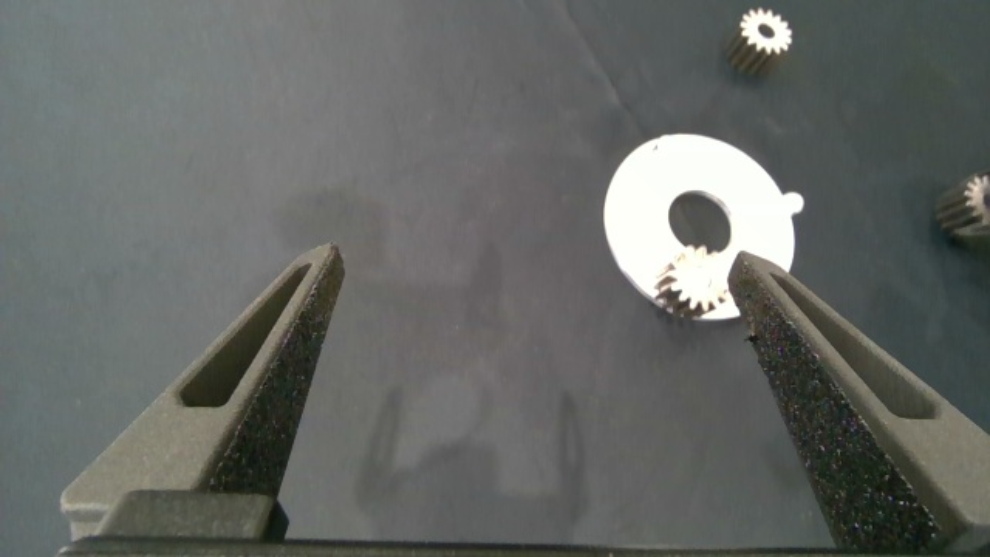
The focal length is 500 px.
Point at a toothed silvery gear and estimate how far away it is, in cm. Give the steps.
Position in the image: (761, 41)
Endpoints: (736, 31), (783, 55)
Apparent span = sqrt((783 - 736)^2 + (55 - 31)^2) = 53 px
Real span ≈ 4.0 cm
Depth = focal length * real span / apparent span = 500 * 4.0 / 53 = 37.7 cm
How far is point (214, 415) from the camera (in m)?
0.074
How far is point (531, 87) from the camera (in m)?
0.373
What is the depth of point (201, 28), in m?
0.353
